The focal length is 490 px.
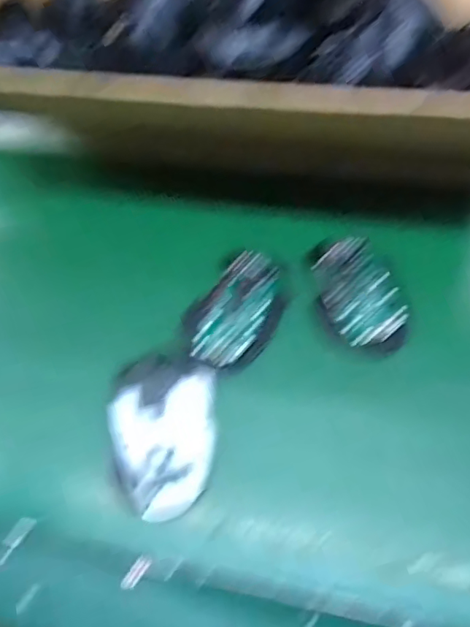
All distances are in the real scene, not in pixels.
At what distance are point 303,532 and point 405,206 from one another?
37.4 centimetres

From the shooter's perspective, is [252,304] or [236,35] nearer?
[252,304]

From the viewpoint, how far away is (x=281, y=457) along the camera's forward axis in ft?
1.097

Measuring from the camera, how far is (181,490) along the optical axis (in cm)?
31.9

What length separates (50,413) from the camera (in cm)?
83.1

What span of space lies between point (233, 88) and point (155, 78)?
0.205 feet

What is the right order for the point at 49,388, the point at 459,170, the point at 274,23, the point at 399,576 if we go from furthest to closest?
the point at 49,388
the point at 459,170
the point at 274,23
the point at 399,576

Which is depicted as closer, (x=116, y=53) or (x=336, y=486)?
(x=336, y=486)

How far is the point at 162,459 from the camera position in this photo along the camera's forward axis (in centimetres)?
32.5

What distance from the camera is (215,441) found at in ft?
1.095

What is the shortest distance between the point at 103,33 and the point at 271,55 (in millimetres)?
229

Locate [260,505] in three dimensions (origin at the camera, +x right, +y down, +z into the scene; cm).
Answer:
(1.7, 12.5, 31.9)

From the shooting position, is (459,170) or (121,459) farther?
(459,170)

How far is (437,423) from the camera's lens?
0.362 metres

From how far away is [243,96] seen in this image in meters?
0.380

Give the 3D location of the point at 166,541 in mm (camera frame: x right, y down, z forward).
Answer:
(-43, 143, 308)

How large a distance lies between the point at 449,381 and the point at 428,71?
0.302m

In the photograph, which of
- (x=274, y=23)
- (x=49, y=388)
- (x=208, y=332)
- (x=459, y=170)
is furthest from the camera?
(x=49, y=388)

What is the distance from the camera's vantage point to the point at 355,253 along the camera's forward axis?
417 millimetres

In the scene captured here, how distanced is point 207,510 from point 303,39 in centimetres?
41.6

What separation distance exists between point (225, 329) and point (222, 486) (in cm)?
12.5

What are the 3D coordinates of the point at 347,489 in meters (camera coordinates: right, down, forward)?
(0.077, 0.120, 0.333)

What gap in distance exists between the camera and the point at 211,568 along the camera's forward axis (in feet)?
0.979
